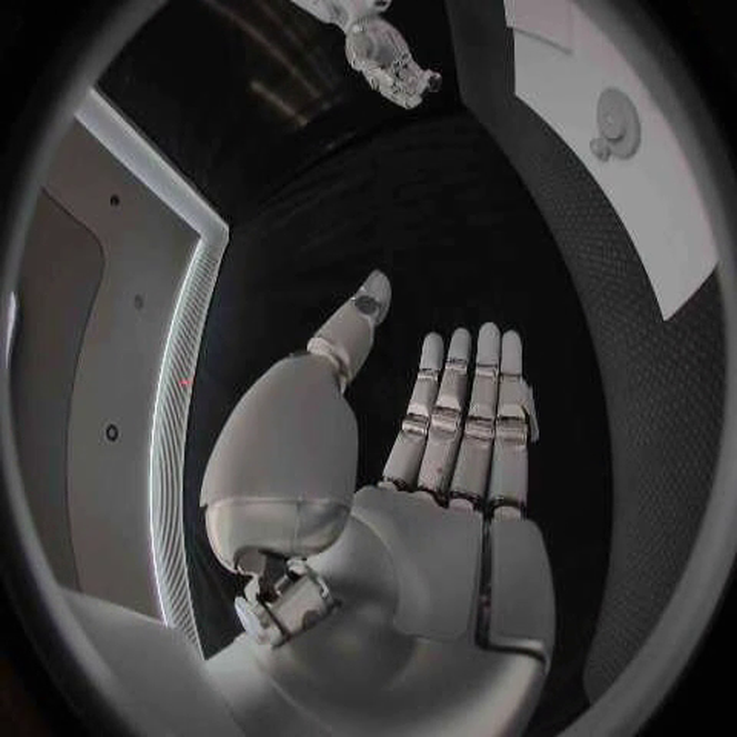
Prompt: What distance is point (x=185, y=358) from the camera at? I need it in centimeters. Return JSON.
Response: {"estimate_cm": 102.6}

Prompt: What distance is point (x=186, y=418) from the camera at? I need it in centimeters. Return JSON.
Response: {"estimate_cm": 96.3}

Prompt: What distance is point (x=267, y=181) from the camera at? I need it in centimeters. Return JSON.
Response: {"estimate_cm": 124.9}

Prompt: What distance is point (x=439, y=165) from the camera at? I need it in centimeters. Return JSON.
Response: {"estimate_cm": 77.2}

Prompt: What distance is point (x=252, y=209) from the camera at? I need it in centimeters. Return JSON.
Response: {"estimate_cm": 140.0}

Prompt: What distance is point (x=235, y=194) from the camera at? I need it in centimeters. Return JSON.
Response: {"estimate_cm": 121.9}

